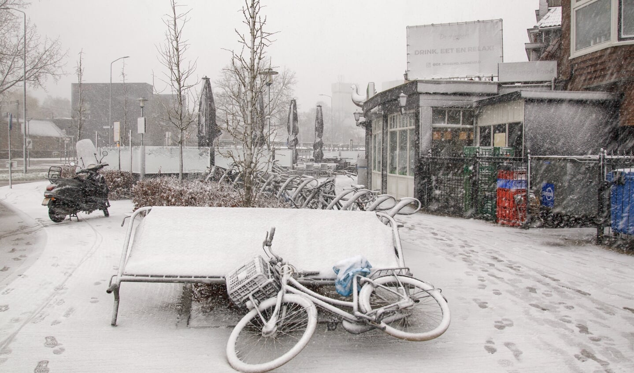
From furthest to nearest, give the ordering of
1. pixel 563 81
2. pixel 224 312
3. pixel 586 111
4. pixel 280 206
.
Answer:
pixel 563 81
pixel 586 111
pixel 280 206
pixel 224 312

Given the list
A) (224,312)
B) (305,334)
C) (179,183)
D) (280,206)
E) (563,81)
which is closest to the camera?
(305,334)

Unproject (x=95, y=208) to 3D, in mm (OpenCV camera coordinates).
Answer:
(-4685, 467, 10062)

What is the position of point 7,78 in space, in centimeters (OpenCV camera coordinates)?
(-2140, -747, 3288)

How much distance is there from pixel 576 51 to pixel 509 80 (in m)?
1.87

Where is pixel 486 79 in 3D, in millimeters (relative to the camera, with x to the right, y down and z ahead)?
(5913, -3717, 16562)

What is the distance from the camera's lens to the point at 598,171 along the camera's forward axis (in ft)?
26.8

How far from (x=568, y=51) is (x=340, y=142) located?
211 ft

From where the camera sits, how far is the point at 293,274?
12.6 ft

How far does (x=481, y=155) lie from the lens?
10.7m

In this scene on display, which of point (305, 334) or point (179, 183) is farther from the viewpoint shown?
point (179, 183)

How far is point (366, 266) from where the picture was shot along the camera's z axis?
12.7 ft

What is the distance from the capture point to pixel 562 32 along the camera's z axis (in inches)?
557

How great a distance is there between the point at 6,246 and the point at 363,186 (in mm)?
5769

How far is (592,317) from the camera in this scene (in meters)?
4.41

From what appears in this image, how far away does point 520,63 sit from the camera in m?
14.2

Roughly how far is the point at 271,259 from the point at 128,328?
1.40m

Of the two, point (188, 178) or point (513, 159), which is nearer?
point (513, 159)

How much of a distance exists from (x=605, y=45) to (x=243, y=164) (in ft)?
32.4

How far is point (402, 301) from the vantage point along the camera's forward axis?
3.55 m

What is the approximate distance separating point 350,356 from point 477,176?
7.94 metres

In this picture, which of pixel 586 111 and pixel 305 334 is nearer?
pixel 305 334

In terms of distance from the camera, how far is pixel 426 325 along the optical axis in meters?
3.85
